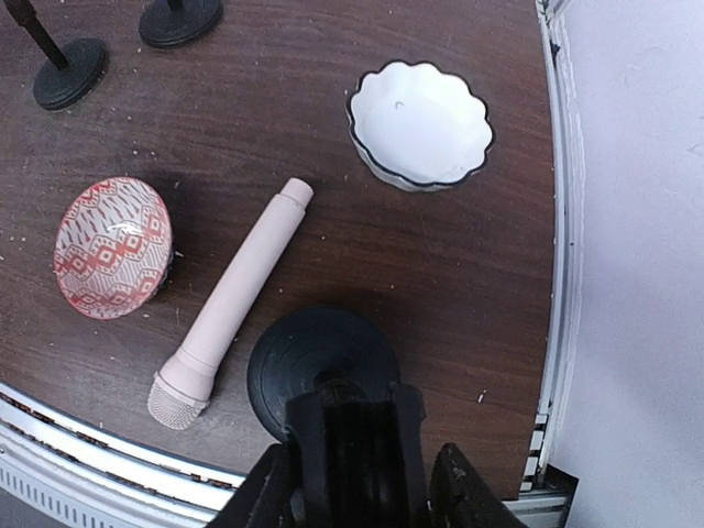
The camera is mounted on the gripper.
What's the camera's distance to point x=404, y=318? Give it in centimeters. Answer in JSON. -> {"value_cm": 32.9}
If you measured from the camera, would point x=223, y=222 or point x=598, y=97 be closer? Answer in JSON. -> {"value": "point x=223, y=222"}
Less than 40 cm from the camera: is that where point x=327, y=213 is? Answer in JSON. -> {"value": true}
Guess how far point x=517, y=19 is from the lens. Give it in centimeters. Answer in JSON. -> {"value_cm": 43.3}
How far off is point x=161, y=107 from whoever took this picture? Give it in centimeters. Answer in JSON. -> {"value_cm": 33.9}
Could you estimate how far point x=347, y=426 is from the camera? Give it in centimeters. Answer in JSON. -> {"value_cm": 7.9}
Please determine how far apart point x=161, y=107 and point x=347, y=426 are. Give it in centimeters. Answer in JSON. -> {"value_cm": 39.0}
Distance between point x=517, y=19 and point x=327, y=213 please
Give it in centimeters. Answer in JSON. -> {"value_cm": 41.8}
